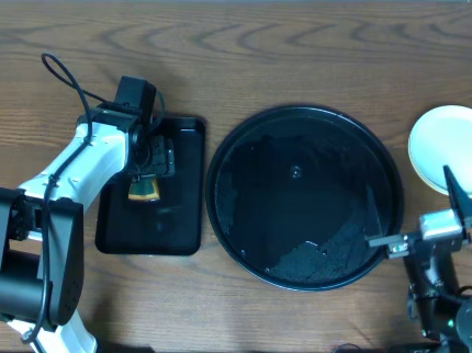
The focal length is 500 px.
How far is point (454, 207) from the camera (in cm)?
65.4
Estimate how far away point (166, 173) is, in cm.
85.2
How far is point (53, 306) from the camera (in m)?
0.47
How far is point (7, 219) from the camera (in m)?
0.47
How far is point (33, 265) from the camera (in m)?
0.49
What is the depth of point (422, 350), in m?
0.59
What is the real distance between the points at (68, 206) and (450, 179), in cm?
46.6
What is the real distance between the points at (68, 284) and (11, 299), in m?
0.05
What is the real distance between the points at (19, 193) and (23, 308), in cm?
11.0
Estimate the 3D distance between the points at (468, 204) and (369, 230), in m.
0.12
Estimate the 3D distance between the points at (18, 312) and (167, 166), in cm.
41.6
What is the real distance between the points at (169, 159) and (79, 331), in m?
0.33
